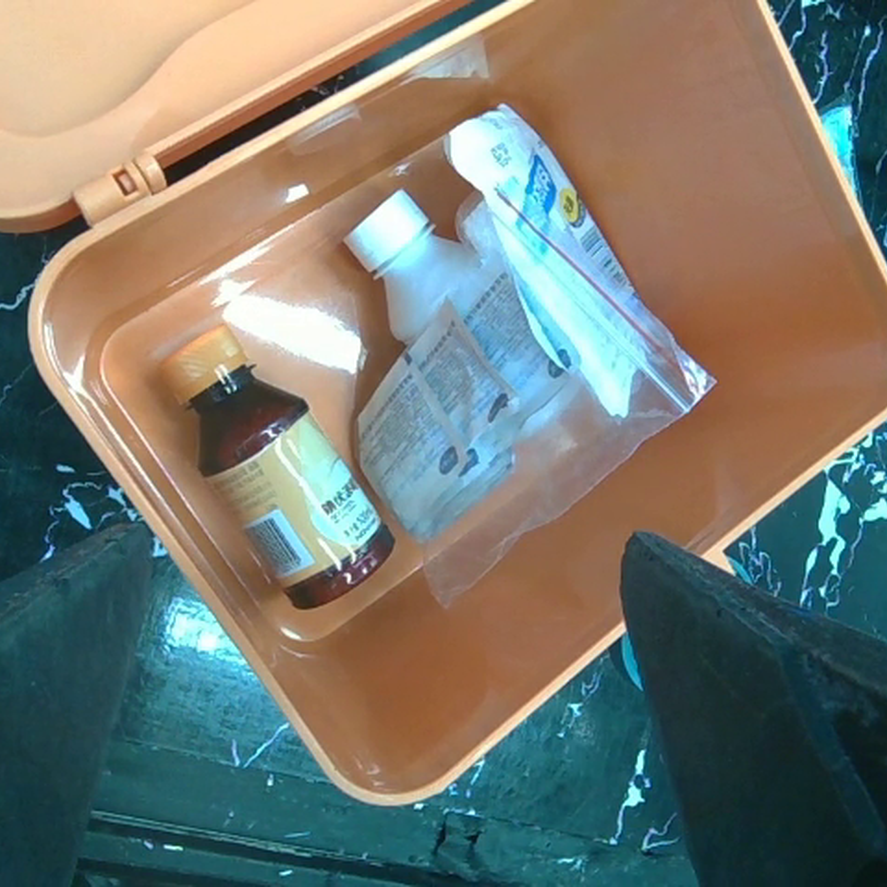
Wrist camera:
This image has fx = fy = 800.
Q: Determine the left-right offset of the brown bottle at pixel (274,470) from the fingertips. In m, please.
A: 0.037m left, more or less.
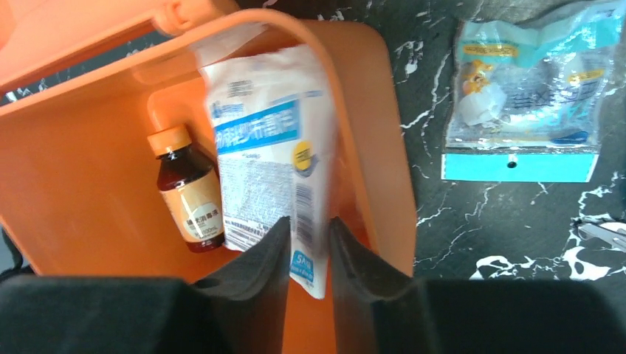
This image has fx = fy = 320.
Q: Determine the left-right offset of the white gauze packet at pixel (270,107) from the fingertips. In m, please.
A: 0.018m left, more or less.
